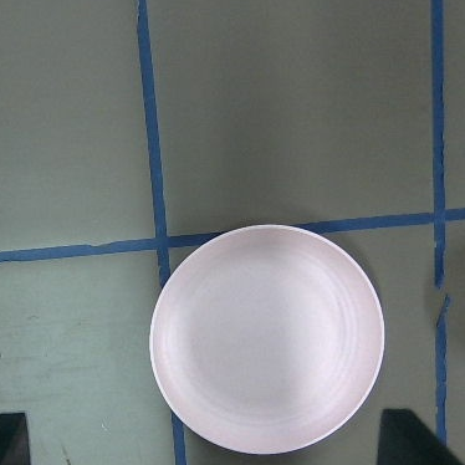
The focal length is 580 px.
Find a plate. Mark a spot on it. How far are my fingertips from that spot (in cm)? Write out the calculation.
Where the fingertips would meet: pixel (202, 426), depth ≈ 15.9 cm
Plate: pixel (267, 327), depth ≈ 50.3 cm
Ahead = object depth - fingertip depth = 50.3 - 15.9 = 34.4 cm
Right of the fingertips ≈ 8.1 cm
Down from the fingertips ≈ -0.2 cm
Straight-line distance = sqrt(ahead^2 + right^2 + down^2) = sqrt(34.4^2 + 8.1^2 + (-0.2)^2) = 35.3 cm
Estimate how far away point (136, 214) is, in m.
0.49
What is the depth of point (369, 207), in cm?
49.2
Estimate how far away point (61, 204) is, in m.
0.49
